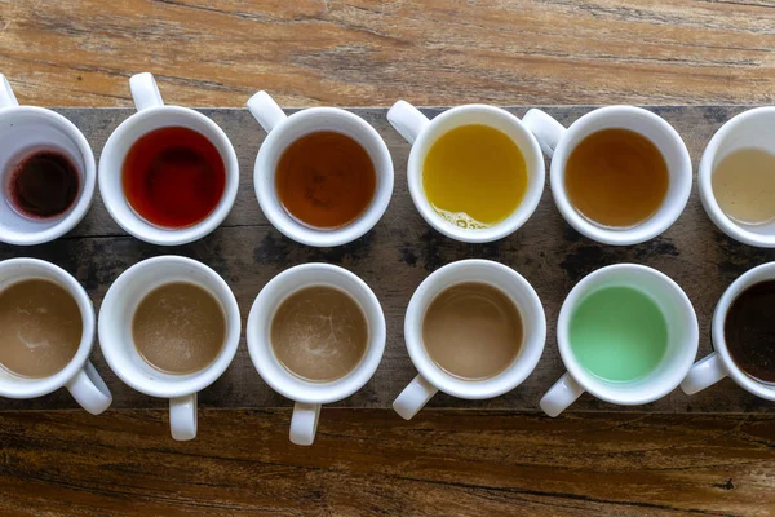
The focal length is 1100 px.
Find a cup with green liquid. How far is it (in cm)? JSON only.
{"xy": [623, 337], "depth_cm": 51.9}
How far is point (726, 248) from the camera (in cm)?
51.6
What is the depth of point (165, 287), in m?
0.519
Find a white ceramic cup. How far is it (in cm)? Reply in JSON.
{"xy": [127, 348], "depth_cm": 51.0}
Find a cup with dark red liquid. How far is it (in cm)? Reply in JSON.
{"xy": [167, 171], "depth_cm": 52.7}
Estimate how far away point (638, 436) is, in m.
0.562
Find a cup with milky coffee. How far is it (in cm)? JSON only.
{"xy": [169, 332], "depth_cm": 52.1}
